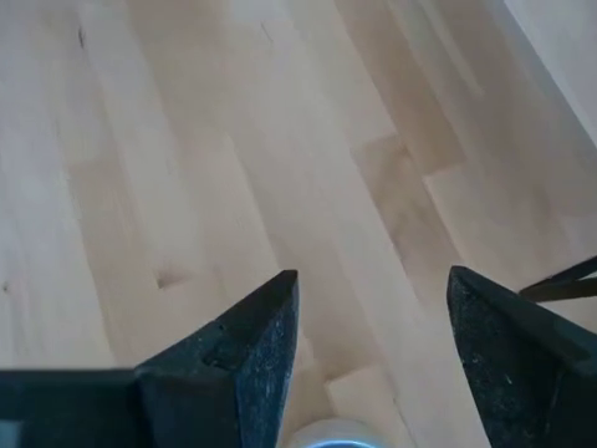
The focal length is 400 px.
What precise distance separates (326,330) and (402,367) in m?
0.064

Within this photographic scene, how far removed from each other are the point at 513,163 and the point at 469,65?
0.344 feet

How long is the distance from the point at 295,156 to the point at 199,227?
100 mm

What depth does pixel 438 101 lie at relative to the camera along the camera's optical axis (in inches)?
14.16

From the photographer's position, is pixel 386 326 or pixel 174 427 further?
pixel 386 326

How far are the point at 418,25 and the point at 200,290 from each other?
1.045ft

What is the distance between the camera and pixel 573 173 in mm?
336

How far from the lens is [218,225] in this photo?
337mm

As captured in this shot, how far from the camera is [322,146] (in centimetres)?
35.2

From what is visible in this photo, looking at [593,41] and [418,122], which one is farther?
[418,122]

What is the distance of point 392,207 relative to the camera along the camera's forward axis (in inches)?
13.19

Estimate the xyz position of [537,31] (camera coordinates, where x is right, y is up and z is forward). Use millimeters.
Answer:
(127, 102, 201)

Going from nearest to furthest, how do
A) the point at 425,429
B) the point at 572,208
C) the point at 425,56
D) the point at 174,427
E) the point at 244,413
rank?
the point at 174,427 → the point at 244,413 → the point at 425,429 → the point at 572,208 → the point at 425,56

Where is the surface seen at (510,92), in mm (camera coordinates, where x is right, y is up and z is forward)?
(199, 123, 359)

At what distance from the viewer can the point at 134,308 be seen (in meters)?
0.323

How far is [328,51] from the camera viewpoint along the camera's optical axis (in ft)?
1.239

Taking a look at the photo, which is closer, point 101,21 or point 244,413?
point 244,413

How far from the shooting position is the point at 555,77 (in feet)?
0.644

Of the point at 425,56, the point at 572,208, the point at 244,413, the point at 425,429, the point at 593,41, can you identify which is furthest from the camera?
the point at 425,56

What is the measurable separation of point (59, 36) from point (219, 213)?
0.776 feet

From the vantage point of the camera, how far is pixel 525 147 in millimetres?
344

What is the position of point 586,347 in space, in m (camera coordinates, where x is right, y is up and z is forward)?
(0.045, -0.019, 0.059)

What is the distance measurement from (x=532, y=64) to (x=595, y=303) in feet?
0.701
